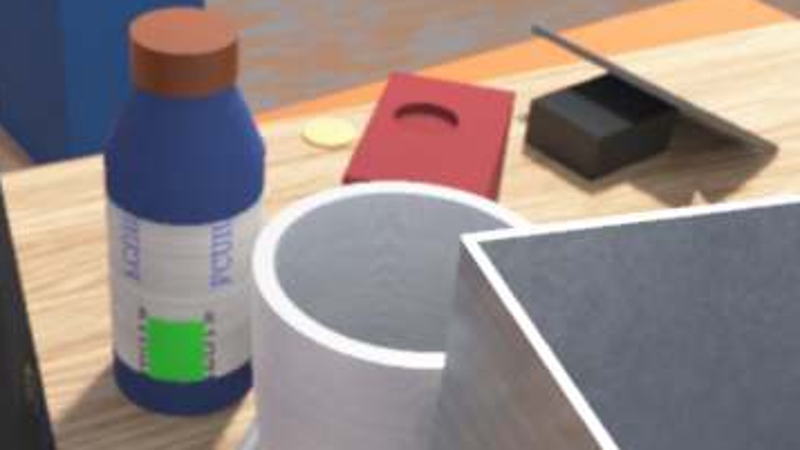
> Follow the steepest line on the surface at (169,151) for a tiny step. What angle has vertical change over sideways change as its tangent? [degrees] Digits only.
66
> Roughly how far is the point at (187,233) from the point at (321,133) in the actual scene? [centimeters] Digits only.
20.0
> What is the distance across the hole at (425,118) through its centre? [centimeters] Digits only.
2.5
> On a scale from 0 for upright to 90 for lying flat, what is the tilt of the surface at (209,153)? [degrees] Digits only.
24
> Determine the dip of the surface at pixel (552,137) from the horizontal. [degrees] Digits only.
90
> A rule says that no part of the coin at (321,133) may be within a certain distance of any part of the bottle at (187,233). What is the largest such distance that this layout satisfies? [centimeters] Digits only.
13.3
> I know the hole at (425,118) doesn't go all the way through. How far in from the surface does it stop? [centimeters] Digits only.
0.4
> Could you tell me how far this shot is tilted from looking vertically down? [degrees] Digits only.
57
